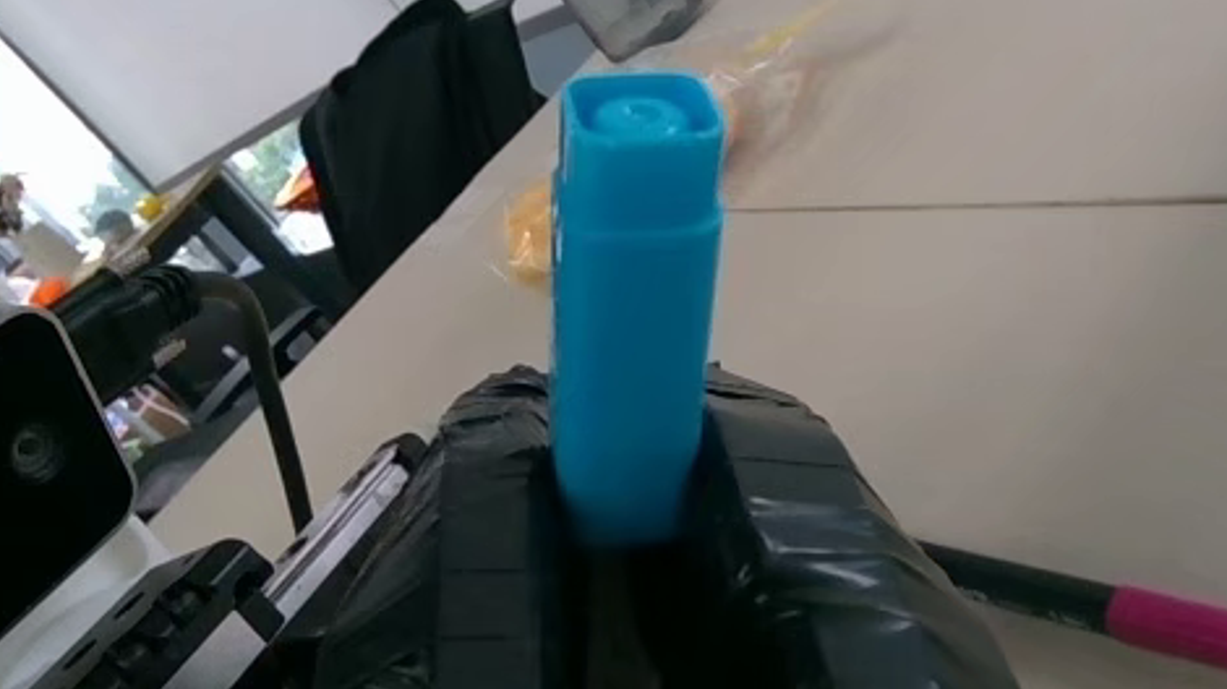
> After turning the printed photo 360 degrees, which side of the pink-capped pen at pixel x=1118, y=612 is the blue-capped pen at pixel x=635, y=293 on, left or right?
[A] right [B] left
B
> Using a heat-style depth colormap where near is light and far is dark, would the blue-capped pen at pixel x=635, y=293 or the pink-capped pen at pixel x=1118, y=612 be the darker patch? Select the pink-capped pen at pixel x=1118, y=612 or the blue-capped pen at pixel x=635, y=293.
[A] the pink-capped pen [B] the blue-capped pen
A
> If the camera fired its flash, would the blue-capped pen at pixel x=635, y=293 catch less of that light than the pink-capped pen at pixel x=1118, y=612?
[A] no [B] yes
A
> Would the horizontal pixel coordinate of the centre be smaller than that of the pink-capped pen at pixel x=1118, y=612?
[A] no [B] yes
B
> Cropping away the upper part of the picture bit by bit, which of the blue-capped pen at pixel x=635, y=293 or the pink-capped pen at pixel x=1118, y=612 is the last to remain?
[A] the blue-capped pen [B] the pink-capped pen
B
